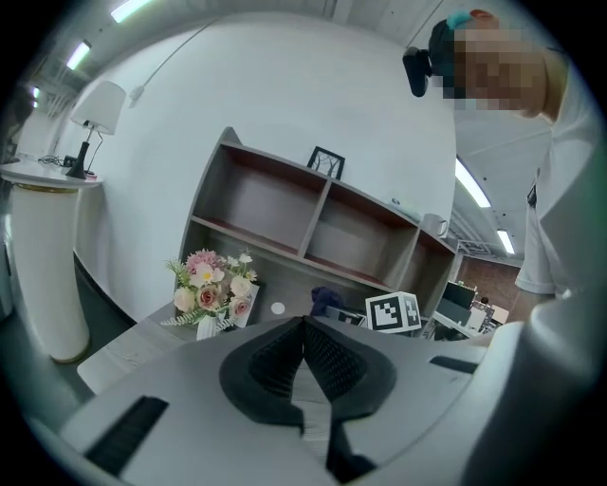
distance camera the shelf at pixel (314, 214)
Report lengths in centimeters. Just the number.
34.8
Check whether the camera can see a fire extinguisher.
nope
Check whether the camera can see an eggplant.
nope
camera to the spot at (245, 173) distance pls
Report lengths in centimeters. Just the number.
43.3
